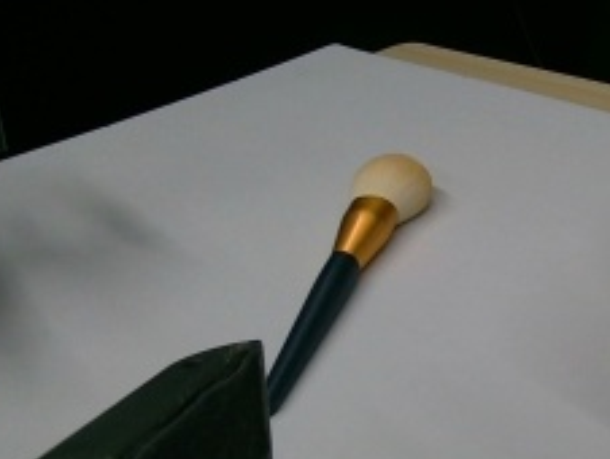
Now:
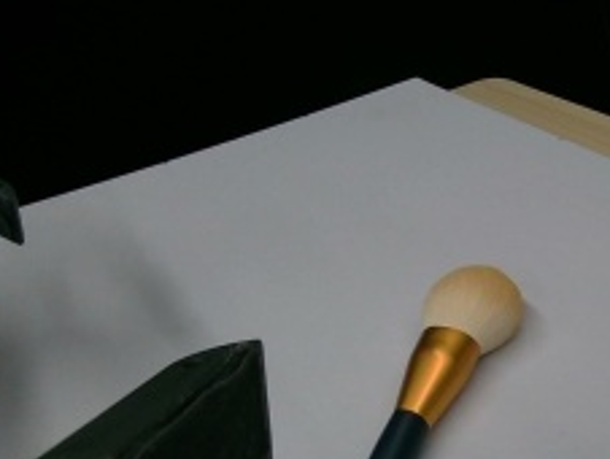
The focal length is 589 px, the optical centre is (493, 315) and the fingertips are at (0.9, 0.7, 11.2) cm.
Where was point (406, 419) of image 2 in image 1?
[340, 259]
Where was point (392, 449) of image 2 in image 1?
[330, 277]
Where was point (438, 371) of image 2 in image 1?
[365, 223]
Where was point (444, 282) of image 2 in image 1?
[366, 165]
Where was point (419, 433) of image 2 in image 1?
[351, 271]
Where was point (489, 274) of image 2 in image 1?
[403, 158]
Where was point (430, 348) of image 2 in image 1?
[358, 209]
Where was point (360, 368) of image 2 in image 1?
[302, 242]
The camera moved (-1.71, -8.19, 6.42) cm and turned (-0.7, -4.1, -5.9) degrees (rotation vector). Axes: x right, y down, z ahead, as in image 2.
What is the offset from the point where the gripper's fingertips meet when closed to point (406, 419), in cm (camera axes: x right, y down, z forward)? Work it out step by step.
Match in image 1: (340, 259)
Lens distortion: small
Without the rotation = (340, 259) rotated by (0.7, 4.1, 5.9) degrees = (391, 240)
Shift in y = 240 - 419 = -179 px
Pixels from centre = 240 - 315 = -75 px
Depth = (focal length * move down - pixels from centre * move ahead) / shift = (589 * (-8.19) - (-75) * 6.42) / (-179) = (-4823.91 - (-481.5)) / (-179) = -4342.41 / (-179) = 24.3 cm
Right of the camera = (x - centre x) * depth / focal length = (406 - 493) * 24.3 / 589 = -3.6 cm
Down from the camera = (y - centre y) * depth / focal length = (419 - 315) * 24.3 / 589 = 4.3 cm
From the fingertips = (right, down, depth) - fingertips = (-3.6, 4.3, 24.3) - (0.9, 0.7, 11.2) = (-4.5, 3.6, 13.1) cm
Between the fingers? no
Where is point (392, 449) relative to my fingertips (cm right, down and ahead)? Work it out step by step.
Match in image 1: (330, 277)
Lens distortion: small
Without the rotation = (330, 277) rotated by (0.7, 4.1, 5.9) degrees = (379, 256)
Shift in y = 256 - 449 = -193 px
Pixels from centre = 256 - 315 = -59 px
Depth = (focal length * move down - pixels from centre * move ahead) / shift = (589 * (-8.19) - (-59) * 6.42) / (-193) = (-4823.91 - (-378.78)) / (-193) = -4445.13 / (-193) = 23.0 cm
Right of the camera = (x - centre x) * depth / focal length = (392 - 493) * 23.0 / 589 = -3.9 cm
Down from the camera = (y - centre y) * depth / focal length = (449 - 315) * 23.0 / 589 = 5.2 cm
From the fingertips = (right, down, depth) - fingertips = (-3.9, 5.2, 23.0) - (0.9, 0.7, 11.2) = (-4.8, 4.5, 11.8) cm
Between the fingers? no
